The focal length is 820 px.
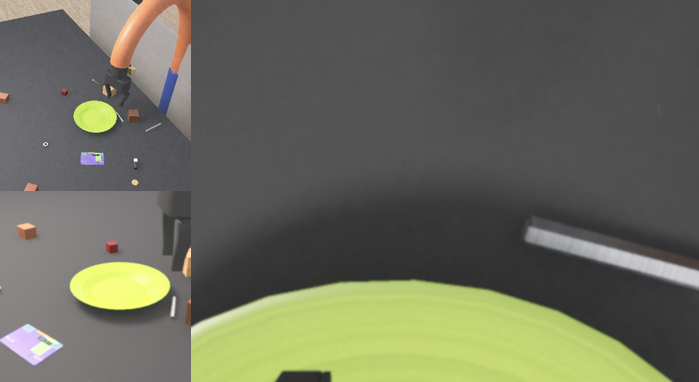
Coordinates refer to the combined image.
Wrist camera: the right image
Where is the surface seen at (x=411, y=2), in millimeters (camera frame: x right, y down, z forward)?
(-7, -41, 180)

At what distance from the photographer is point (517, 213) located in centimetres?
19.4

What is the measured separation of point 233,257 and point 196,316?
0.019m

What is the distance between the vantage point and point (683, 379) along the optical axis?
0.679 ft

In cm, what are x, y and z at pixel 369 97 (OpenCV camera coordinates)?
(-1.7, -2.1, 18.6)

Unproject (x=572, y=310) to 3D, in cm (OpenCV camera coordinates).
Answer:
(3.2, 2.9, 20.1)

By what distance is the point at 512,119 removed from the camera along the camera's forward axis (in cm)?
18.8

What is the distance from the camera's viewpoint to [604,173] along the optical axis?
192mm

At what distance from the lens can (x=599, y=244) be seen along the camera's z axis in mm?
190

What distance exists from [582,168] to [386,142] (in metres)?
0.046

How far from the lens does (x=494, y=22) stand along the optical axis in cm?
18.2

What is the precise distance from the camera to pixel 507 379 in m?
0.195

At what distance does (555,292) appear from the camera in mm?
200

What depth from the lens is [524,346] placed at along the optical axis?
0.607ft
